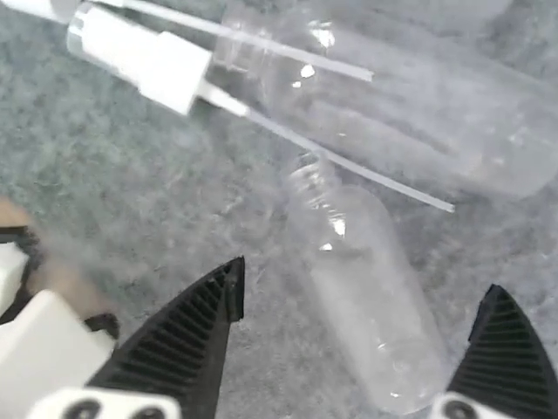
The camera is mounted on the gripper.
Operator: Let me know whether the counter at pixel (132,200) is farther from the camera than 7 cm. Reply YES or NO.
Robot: YES
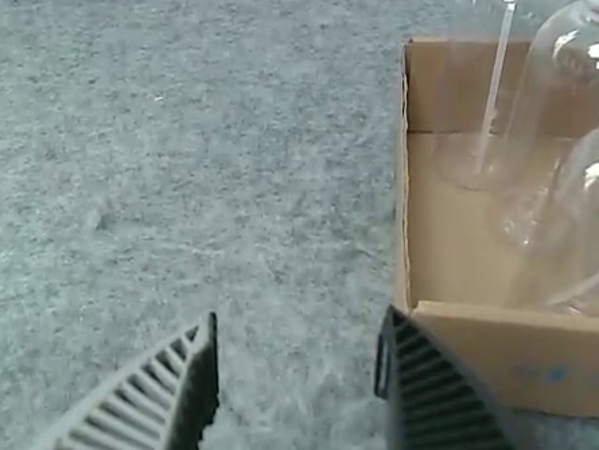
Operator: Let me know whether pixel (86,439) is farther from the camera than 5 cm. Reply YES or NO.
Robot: YES
